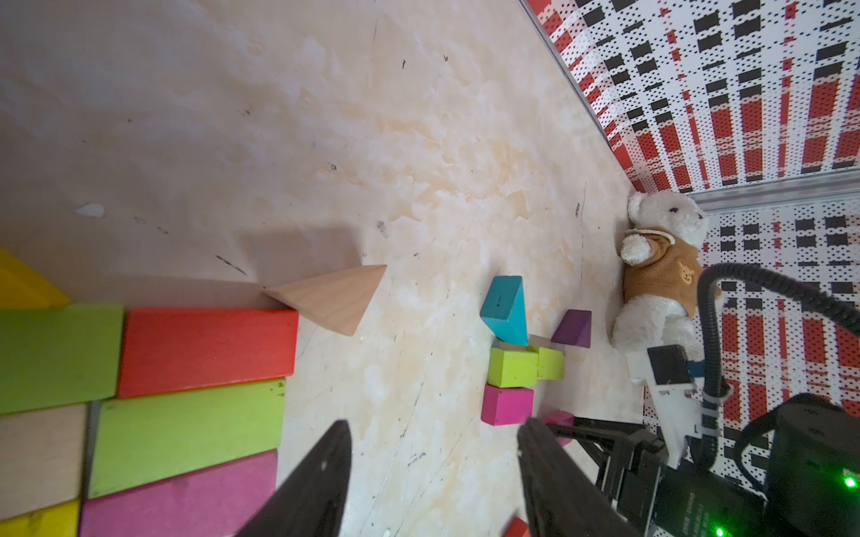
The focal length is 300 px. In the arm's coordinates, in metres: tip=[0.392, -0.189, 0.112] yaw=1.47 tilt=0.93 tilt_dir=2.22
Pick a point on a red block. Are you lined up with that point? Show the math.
Red block: pixel (204, 350)
Where the gripper would land if lowered vertically: (309, 379)
Offset right in the picture ~ -0.049 m
Offset up in the picture ~ 0.022 m
Picture right, in the arm's axes = (cos(yaw), sin(yaw)) = (cos(1.47), sin(1.47)) = (0.101, 0.995)
Picture up, in the arm's axes = (-sin(yaw), cos(yaw)) = (-0.995, 0.101)
Move = offset right * picture right + offset up * picture up = -0.049 * (0.101, 0.995) + 0.022 * (-0.995, 0.101) = (-0.027, -0.047) m
Target = tip + move = (0.392, -0.189) + (-0.027, -0.047) = (0.365, -0.236) m
Length of the move = sqrt((-0.027)**2 + (-0.047)**2) = 0.054 m
Lined up (within 0.02 m)? 0.054 >= 0.02, so no
